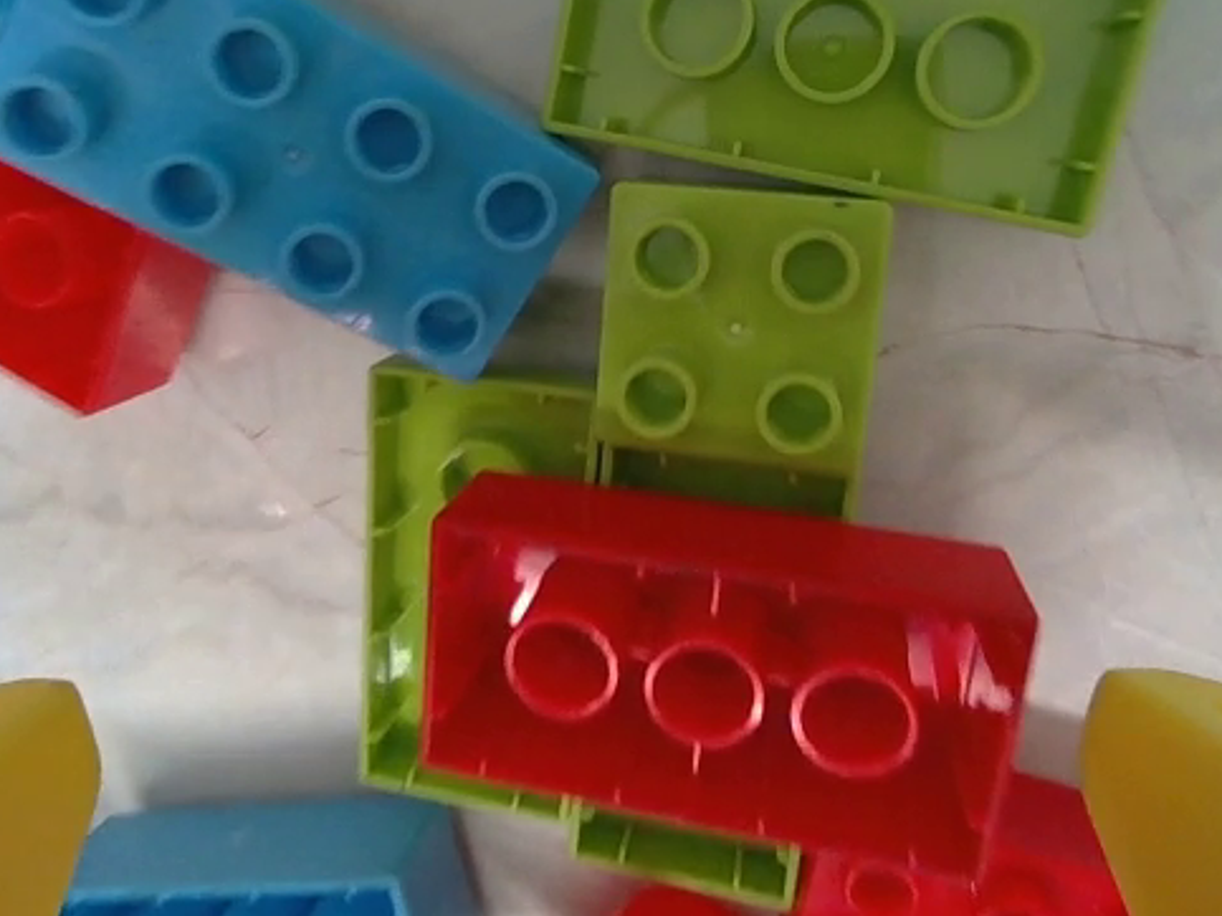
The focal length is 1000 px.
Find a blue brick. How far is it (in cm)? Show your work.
Location: (279, 148)
Edges: (219, 264), (344, 15)
Size in pixels = √((344 - 219)² + (264 - 15)²) = 279 px
True size ≈ 3.2 cm
Depth = focal length · true size / size in pixels = 1000 · 3.2 / 279 = 11.5 cm
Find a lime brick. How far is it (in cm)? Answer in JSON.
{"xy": [403, 606], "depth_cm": 14.6}
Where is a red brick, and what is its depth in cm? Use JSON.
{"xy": [729, 669], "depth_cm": 11.0}
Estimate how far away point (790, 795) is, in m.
0.109
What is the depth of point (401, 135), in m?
0.111
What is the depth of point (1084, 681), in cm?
13.4
